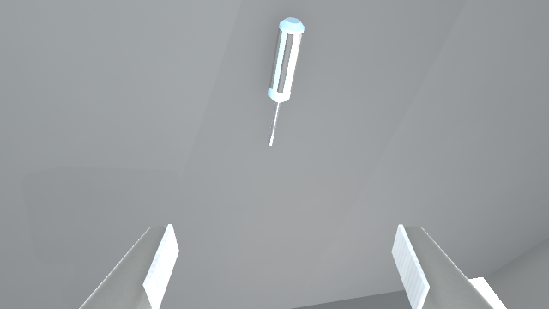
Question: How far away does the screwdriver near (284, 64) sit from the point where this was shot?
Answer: Somewhere near 19.3cm.

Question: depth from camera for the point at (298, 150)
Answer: Its depth is about 27.6cm.

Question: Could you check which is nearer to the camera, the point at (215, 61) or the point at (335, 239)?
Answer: The point at (215, 61) is the nearer one.

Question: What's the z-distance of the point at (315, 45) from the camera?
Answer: Somewhere near 20.7cm.

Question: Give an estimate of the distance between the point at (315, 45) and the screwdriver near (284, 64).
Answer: It comes to 3.0cm.

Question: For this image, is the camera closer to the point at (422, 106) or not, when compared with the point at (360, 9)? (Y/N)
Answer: N

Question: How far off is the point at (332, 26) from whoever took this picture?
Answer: Close to 20.1cm.

